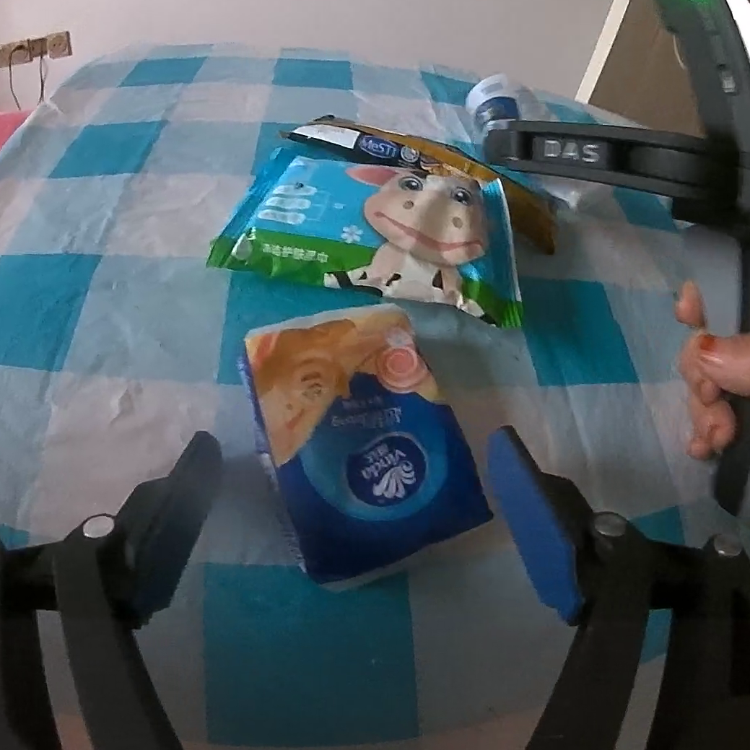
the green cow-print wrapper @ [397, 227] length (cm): 11
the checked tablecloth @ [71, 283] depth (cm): 15
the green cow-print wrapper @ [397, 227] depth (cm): 15
